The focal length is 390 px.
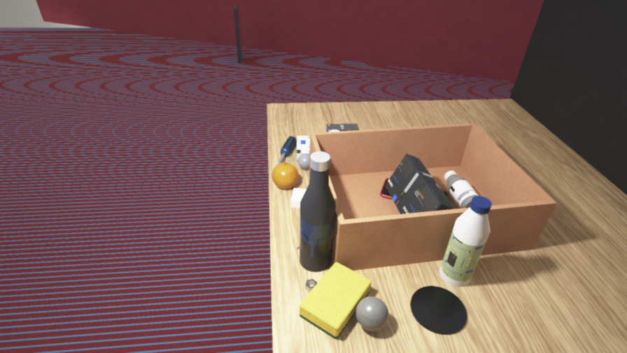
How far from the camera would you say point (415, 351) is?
590 millimetres

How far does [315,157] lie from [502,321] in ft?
1.336

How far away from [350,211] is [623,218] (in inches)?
23.61

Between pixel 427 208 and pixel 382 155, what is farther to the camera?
pixel 382 155

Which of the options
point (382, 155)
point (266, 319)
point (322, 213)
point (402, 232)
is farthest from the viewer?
point (266, 319)

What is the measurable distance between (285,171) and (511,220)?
0.462 meters

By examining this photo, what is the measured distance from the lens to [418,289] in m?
0.678

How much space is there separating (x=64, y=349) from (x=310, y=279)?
50.47 inches

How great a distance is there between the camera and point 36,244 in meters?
1.872

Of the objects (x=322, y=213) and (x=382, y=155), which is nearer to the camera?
(x=322, y=213)

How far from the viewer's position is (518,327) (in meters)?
0.629

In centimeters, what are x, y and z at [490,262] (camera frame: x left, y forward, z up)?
(-33.7, 73.9, -16.3)

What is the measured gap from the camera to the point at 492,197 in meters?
0.871

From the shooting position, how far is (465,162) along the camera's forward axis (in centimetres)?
97.1

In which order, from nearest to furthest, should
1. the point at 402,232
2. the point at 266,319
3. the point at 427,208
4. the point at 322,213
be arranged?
the point at 322,213, the point at 402,232, the point at 427,208, the point at 266,319

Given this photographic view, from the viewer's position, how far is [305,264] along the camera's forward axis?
2.310 feet

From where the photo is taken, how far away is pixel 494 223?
70.3cm

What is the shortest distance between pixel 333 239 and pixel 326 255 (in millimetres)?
31

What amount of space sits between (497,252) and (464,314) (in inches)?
6.97

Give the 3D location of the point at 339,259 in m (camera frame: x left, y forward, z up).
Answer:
(-0.046, 0.688, -0.147)

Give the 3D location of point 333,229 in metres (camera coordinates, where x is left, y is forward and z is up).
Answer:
(-0.034, 0.671, -0.091)

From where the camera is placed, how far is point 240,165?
2.455m
